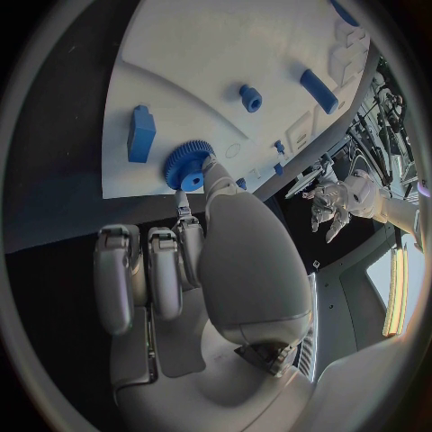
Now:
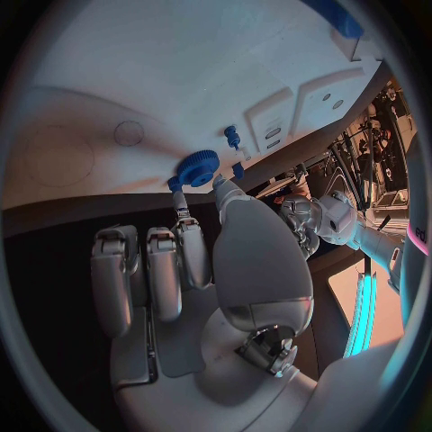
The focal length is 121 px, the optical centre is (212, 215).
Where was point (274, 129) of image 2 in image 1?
[302, 135]
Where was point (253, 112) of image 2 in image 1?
[290, 130]
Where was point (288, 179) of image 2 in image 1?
[315, 172]
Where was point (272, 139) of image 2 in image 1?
[301, 142]
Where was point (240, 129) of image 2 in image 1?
[283, 141]
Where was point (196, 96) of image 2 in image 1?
[267, 129]
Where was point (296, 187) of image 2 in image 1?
[324, 178]
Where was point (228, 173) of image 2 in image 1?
[270, 172]
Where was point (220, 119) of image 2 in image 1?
[274, 137]
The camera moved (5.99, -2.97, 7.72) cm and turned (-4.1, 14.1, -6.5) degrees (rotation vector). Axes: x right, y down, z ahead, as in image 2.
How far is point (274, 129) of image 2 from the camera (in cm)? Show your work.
Match in image 1: (302, 135)
Lens distortion: too large to triangulate
Estimated depth ≈ 13.2 cm
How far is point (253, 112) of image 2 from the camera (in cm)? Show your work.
Match in image 1: (290, 130)
Lens distortion: too large to triangulate
Estimated depth ≈ 9.9 cm
